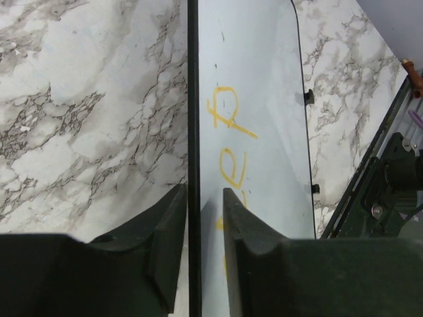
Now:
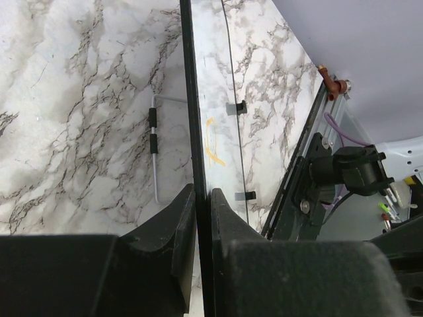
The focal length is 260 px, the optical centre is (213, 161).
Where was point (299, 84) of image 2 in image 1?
[376, 79]
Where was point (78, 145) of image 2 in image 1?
[150, 124]
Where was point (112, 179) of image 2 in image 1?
[177, 158]
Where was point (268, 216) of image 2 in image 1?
[332, 217]
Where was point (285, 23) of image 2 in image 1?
[364, 14]
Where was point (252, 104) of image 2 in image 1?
[321, 97]
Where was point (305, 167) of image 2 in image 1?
[380, 169]
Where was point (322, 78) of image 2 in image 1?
[407, 73]
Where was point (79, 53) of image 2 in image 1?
[157, 43]
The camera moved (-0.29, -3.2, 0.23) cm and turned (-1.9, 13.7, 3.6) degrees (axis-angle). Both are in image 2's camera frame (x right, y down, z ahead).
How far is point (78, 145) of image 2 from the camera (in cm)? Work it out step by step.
In image 1: (150, 124)
Lens distortion: small
Corrected for the turn = (150, 124) rotated by (1.9, -13.7, -3.6) degrees = (75, 118)
Shift in y = 118 − 145 = -27 px
Pixels from centre = 118 − 161 = -43 px
Depth = (focal length × move down − pixels from centre × move ahead) ÷ shift = (260 × (-3.2) − (-43) × 0.23) ÷ (-27) = (-832 − (-9.89)) ÷ (-27) = -822.11 ÷ (-27) = 30.4 cm
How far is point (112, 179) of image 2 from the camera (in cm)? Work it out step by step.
In image 1: (177, 158)
Lens distortion: small
Corrected for the turn = (177, 158) rotated by (1.9, -13.7, -3.6) degrees = (110, 153)
Shift in y = 153 − 179 = -26 px
Pixels from centre = 153 − 161 = -8 px
Depth = (focal length × move down − pixels from centre × move ahead) ÷ shift = (260 × (-3.2) − (-8) × 0.23) ÷ (-26) = (-832 − (-1.84)) ÷ (-26) = -830.16 ÷ (-26) = 31.9 cm
